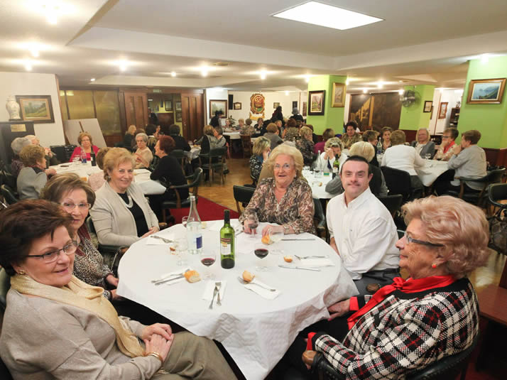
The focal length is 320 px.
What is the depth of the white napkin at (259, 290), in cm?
162.2
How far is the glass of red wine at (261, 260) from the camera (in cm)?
188.8
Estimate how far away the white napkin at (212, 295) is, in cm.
165.1
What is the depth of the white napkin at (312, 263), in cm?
193.1
